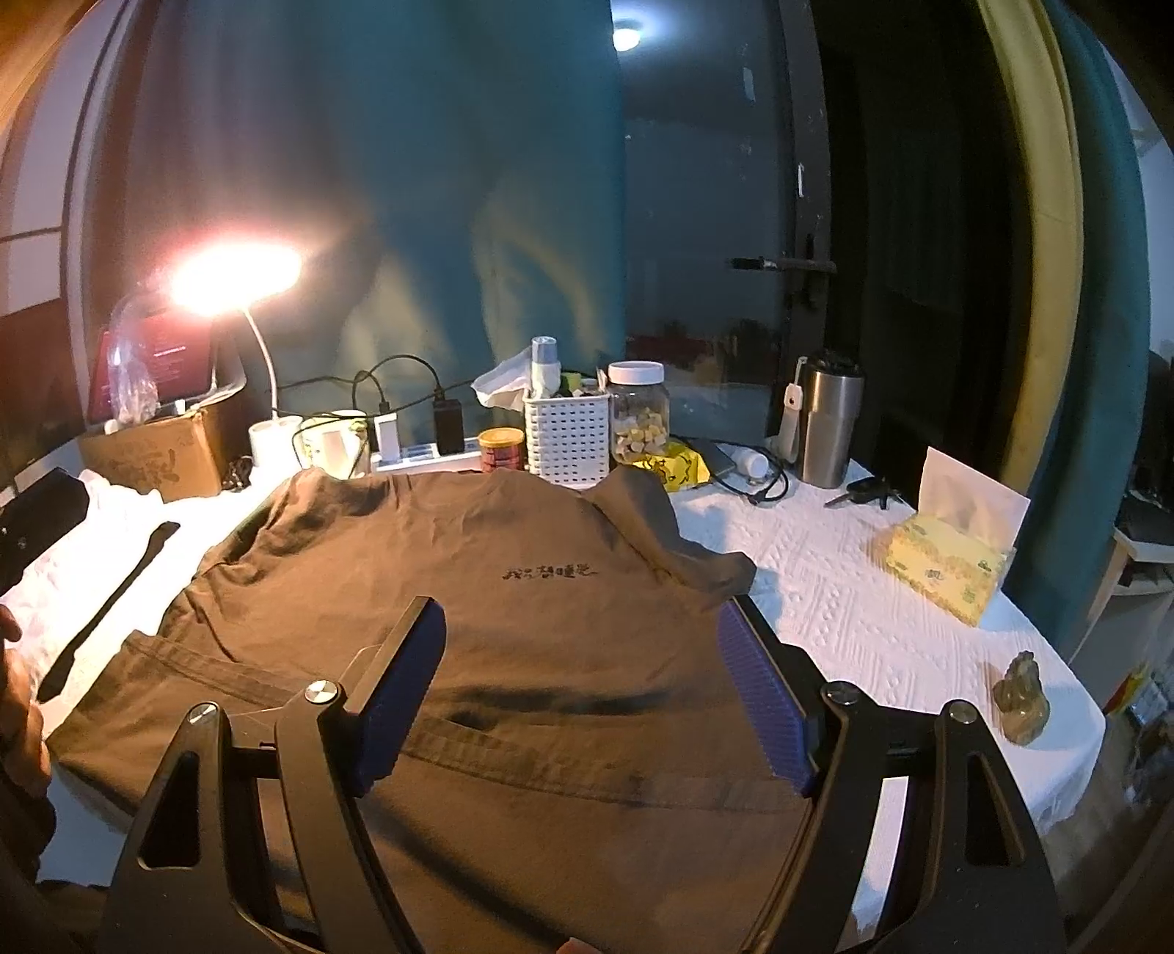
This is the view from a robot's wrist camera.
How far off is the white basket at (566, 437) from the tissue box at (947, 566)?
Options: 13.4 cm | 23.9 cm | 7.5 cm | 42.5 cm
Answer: 42.5 cm
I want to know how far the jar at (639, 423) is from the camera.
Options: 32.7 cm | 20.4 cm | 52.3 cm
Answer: 52.3 cm
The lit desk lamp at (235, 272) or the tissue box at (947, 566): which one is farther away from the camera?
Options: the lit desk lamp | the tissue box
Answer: the lit desk lamp
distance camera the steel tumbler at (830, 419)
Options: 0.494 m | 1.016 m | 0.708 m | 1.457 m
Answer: 0.494 m
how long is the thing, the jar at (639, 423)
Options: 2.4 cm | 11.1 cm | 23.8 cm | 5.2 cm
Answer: 11.1 cm
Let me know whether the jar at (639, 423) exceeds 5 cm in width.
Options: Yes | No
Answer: Yes
